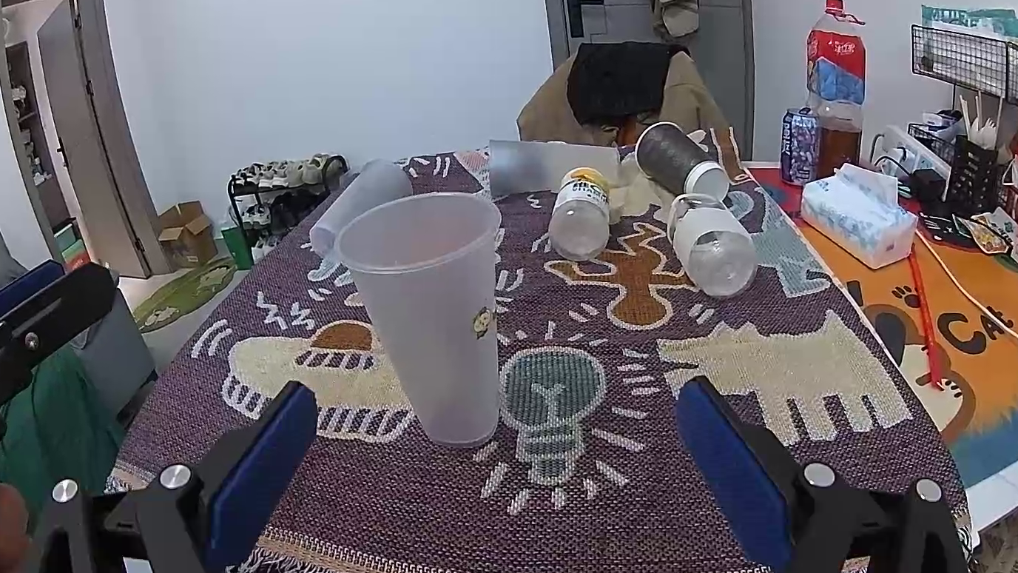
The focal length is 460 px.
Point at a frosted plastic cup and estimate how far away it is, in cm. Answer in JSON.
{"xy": [439, 359], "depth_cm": 24.1}
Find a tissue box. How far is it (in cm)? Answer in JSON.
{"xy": [858, 219], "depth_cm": 39.0}
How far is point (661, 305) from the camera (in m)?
0.39
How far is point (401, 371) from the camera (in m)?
0.26
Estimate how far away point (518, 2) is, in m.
1.72
